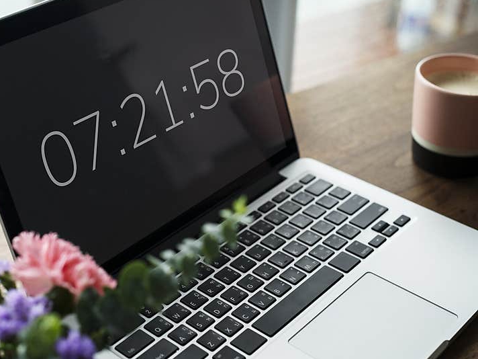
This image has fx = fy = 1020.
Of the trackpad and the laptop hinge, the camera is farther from the laptop hinge.
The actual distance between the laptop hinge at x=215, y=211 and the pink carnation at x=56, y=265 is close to 344 millimetres.
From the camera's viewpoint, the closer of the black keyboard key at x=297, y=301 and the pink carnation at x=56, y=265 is the pink carnation.
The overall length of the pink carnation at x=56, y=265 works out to 59 millimetres.
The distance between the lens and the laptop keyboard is 806 millimetres.
